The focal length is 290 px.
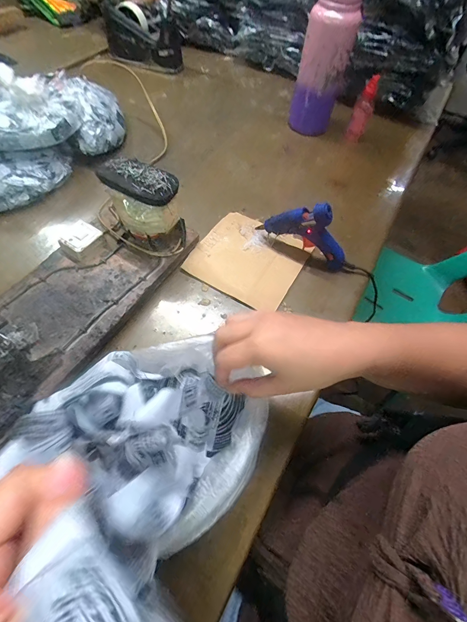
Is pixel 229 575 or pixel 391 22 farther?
pixel 391 22

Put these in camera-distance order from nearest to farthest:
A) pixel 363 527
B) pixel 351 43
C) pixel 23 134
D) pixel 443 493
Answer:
pixel 443 493 < pixel 363 527 < pixel 23 134 < pixel 351 43

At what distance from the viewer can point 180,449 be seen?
0.176 metres

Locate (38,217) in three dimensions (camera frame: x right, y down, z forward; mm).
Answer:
(-334, -161, 502)

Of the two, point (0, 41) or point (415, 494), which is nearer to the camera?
point (415, 494)

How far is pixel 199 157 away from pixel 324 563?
0.663 meters

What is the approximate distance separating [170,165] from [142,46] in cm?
46.2

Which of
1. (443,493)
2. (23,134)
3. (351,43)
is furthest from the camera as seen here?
(351,43)

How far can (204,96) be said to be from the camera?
3.118 feet

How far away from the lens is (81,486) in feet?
0.410

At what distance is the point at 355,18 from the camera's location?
1.710ft

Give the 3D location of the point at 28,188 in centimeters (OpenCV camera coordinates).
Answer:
(-34.1, -20.3, 48.8)

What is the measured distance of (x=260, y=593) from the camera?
1.069ft

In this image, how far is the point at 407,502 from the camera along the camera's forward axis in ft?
0.672

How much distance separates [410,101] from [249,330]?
2.737 feet

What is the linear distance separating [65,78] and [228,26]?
22.57 inches

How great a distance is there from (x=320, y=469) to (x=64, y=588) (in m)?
0.379

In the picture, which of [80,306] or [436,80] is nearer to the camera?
[80,306]

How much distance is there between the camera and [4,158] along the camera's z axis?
477mm

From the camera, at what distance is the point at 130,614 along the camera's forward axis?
0.083 meters

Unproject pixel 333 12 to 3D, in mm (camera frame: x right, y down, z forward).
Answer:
(172, -515, 508)

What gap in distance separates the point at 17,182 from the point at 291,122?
623 mm

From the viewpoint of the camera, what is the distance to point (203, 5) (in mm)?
838
